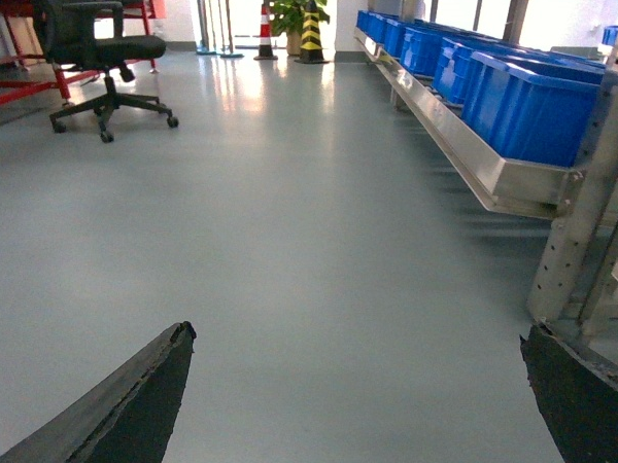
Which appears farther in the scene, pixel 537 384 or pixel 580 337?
pixel 580 337

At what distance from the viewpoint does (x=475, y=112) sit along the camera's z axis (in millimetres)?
1016

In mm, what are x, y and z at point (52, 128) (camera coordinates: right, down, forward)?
(-1427, -576, 2330)

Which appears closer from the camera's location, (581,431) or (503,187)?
(581,431)

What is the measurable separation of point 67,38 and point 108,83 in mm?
305

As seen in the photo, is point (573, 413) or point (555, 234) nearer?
point (573, 413)

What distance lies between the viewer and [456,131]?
1.03m

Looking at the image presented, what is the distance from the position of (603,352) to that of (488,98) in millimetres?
610

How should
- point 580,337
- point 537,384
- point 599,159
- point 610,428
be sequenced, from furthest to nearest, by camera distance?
point 580,337
point 599,159
point 537,384
point 610,428

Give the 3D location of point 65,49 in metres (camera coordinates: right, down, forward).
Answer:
(-1.157, -0.865, 2.000)

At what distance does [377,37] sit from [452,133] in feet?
6.30

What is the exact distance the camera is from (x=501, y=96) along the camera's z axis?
871mm

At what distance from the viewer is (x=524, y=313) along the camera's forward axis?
37.99 inches

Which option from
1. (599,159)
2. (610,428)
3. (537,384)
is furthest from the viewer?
(599,159)

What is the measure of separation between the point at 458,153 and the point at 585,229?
338 millimetres

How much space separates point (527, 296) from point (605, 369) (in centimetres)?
107.5

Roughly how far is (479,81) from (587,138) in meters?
0.35

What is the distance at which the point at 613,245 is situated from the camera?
0.75 m

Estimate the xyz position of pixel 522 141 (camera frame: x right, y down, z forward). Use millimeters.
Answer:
(424, -179, 812)

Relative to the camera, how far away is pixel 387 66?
2108 millimetres

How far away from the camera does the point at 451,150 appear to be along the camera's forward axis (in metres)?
1.07

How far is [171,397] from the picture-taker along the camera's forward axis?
9.0cm

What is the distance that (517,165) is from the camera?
2.540ft
